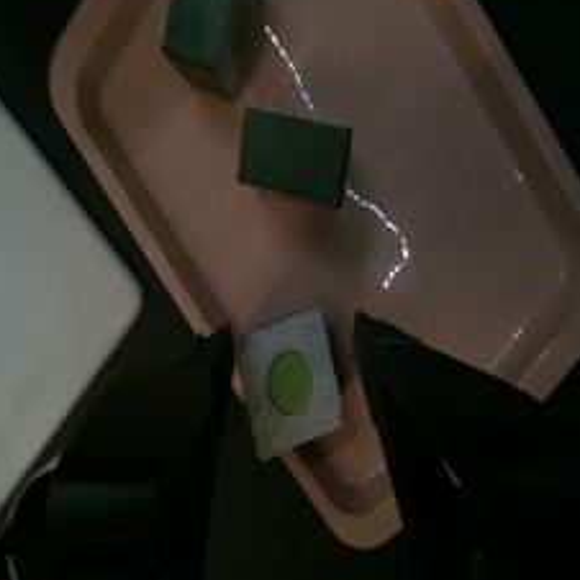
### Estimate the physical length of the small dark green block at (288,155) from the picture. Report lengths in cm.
3.5 cm.

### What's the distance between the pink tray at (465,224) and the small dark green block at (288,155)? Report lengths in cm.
8.4 cm.

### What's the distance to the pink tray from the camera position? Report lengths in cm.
16.7 cm.

